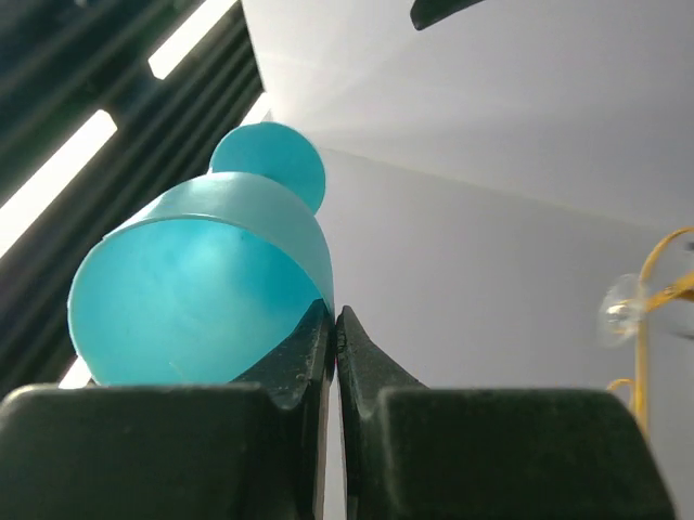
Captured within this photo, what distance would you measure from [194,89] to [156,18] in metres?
0.480

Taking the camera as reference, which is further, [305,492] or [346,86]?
[346,86]

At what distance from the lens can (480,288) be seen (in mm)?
862

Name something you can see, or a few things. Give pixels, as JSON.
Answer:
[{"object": "turquoise wine glass", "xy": [201, 287]}]

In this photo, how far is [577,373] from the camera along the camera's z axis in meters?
0.758

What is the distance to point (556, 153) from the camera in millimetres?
821

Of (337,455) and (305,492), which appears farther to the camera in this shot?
(337,455)

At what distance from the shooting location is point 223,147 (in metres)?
0.260

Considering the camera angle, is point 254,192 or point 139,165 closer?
point 254,192

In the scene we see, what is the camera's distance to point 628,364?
760 mm

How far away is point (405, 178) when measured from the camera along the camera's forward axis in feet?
3.371

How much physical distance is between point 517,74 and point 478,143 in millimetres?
171

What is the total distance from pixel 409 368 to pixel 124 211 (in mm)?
2004

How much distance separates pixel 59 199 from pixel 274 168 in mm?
2034

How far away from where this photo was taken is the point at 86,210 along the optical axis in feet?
6.641

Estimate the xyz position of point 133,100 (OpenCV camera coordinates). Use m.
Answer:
(-1.072, -0.851, 2.203)

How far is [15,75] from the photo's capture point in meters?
1.608

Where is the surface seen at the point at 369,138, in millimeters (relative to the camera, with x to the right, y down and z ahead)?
(69, -285, 972)
